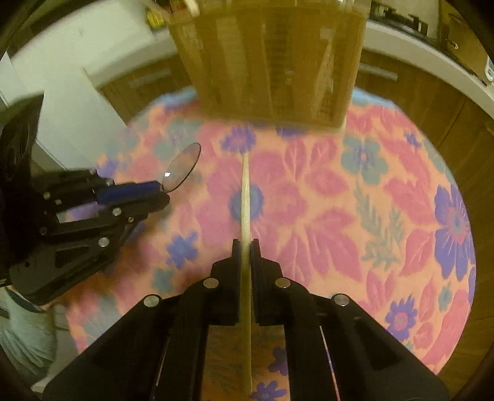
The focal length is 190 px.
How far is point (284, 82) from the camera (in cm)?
15.2
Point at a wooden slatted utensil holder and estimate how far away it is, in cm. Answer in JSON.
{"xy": [272, 62], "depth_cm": 13.5}
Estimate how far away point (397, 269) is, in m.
0.118
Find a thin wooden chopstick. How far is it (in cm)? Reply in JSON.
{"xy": [245, 197], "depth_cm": 15.6}
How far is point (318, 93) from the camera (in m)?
0.152
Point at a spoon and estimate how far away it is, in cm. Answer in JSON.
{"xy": [182, 167], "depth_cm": 15.6}
